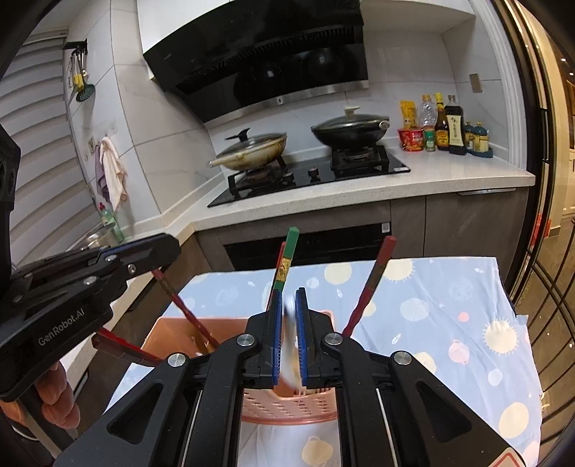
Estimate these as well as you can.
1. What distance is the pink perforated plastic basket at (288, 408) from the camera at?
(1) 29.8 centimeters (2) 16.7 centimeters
(2) 16.7 centimeters
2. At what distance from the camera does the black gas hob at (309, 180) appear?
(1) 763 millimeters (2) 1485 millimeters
(1) 763 millimeters
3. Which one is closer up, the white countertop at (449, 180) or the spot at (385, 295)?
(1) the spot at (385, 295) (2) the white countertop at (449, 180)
(1) the spot at (385, 295)
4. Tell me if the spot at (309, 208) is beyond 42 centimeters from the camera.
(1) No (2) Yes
(2) Yes
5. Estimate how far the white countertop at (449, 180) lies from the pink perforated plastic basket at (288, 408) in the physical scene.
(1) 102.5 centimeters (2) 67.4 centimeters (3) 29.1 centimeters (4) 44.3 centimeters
(2) 67.4 centimeters
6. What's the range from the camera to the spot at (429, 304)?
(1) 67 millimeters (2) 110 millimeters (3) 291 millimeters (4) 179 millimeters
(3) 291 millimeters
